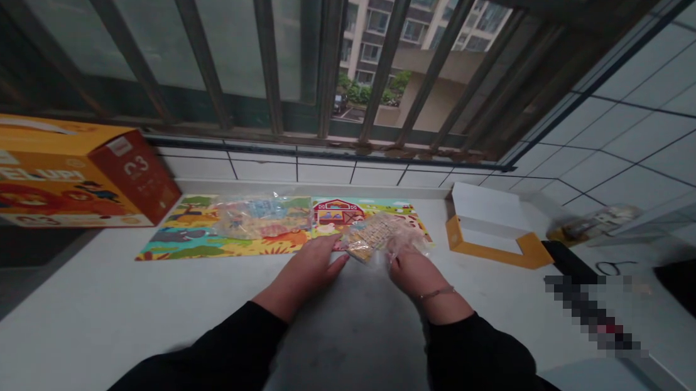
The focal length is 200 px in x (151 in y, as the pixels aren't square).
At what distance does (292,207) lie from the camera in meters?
0.542

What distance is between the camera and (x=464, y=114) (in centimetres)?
66.6

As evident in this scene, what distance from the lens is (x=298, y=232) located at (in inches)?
18.83

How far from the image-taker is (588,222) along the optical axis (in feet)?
1.603

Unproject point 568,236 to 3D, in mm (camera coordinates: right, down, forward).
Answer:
(615, 152, 526)

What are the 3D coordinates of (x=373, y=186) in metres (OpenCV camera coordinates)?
(0.079, -0.037, 0.612)

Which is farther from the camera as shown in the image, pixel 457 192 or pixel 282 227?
pixel 457 192

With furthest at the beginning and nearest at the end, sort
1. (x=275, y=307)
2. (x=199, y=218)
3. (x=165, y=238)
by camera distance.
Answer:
(x=199, y=218), (x=165, y=238), (x=275, y=307)

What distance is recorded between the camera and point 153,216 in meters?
0.429

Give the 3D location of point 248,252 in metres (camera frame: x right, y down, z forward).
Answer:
(-0.200, 0.155, 0.415)

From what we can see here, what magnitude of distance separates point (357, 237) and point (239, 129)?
0.413 metres

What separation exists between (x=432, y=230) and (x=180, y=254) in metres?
0.576

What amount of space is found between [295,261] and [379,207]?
32.8 cm

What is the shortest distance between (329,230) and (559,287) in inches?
22.59

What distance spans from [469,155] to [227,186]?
655mm

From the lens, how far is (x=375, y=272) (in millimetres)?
419

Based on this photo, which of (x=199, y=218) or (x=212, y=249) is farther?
(x=199, y=218)

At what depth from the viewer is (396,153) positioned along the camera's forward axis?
521 millimetres

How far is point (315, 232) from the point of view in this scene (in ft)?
1.600

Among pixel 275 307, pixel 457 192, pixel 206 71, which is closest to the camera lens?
pixel 275 307

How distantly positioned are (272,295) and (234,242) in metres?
0.192

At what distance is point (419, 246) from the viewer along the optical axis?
0.476 metres
